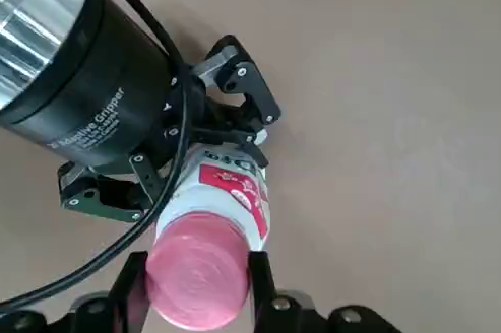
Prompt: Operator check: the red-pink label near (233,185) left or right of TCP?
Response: Right

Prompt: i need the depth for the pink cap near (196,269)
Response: 14.0cm

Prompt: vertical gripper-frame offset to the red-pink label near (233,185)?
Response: 2.3cm up

